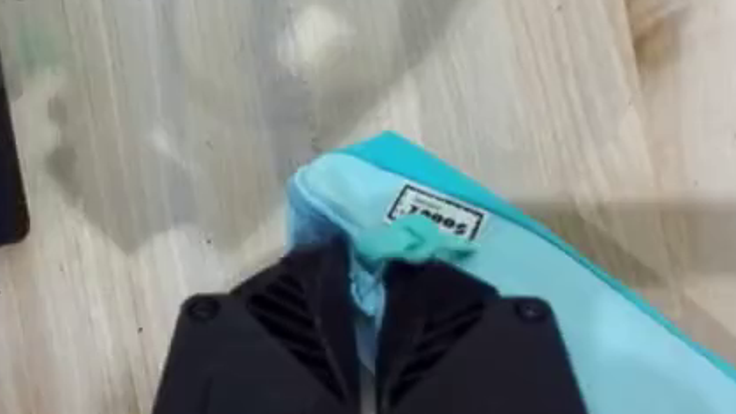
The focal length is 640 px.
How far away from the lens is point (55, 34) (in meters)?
0.311

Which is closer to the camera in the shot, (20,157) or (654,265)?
(654,265)

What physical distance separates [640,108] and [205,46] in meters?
0.192

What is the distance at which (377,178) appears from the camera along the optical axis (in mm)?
217

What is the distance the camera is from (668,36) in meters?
0.263

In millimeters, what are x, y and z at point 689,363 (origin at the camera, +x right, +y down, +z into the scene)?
(100, 49, 202)

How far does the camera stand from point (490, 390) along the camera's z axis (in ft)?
0.450

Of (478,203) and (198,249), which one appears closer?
(478,203)

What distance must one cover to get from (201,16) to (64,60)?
73 millimetres

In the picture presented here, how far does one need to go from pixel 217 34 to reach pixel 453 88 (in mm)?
111

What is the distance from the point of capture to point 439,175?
8.73 inches

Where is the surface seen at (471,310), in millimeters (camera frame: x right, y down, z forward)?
(26, 27, 165)

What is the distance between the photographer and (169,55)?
0.300 m

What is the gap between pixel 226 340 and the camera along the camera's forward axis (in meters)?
0.151

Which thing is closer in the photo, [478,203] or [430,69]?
[478,203]

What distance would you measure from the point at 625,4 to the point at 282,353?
208 millimetres

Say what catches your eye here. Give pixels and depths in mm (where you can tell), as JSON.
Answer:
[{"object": "small white label", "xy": [432, 222]}, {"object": "bag", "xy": [601, 365], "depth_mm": 201}]

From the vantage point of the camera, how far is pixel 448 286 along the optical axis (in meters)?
0.173
